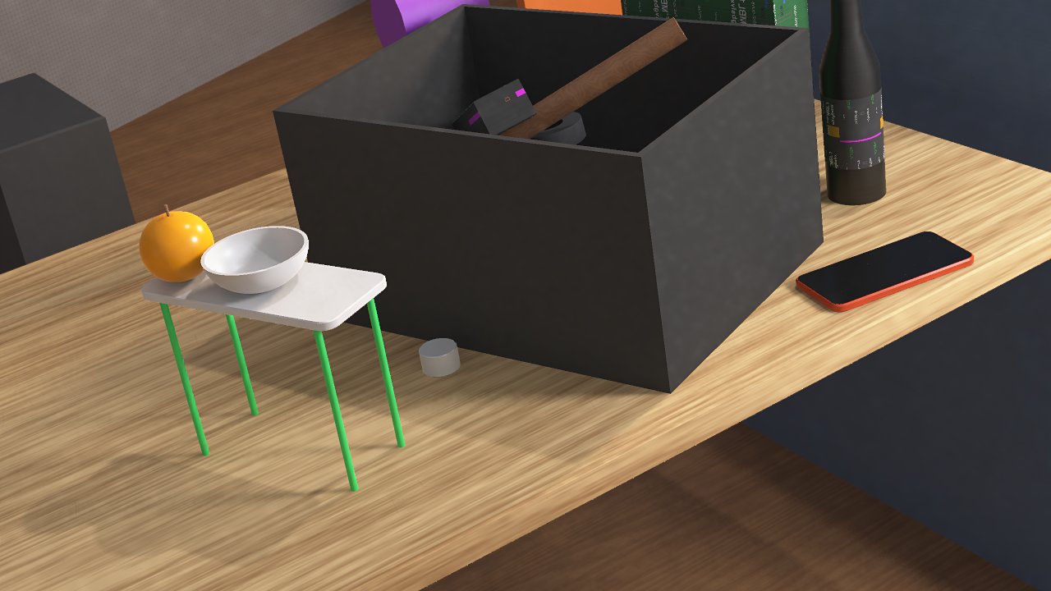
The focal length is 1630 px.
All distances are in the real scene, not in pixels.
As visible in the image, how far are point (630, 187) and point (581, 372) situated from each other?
204 mm

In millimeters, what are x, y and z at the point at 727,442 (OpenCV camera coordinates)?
(308, 224, 2474)

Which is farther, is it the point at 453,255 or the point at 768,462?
the point at 768,462

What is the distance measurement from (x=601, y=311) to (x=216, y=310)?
32.4 centimetres

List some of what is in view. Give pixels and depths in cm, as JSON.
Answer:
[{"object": "phone", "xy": [883, 271], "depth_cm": 150.6}, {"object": "cylinder", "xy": [439, 357], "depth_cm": 146.0}]

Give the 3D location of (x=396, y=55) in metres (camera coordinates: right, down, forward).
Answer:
(-0.130, -0.241, 1.630)

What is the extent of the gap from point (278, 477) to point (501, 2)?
341.6 centimetres

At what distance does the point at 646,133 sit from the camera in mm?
1648

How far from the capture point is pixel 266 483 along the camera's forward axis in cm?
135.4

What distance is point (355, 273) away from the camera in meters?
1.308

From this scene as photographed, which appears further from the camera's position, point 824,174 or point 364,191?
point 824,174

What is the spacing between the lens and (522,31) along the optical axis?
167.9 centimetres

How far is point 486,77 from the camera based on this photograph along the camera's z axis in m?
1.736

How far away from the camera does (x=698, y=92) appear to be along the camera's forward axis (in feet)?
5.210

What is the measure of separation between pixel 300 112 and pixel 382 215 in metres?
0.120

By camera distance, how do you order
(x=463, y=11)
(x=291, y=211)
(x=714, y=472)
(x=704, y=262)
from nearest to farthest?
(x=704, y=262) → (x=463, y=11) → (x=291, y=211) → (x=714, y=472)

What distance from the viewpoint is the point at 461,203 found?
142.4 cm

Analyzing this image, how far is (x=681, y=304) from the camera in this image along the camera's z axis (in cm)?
137.8
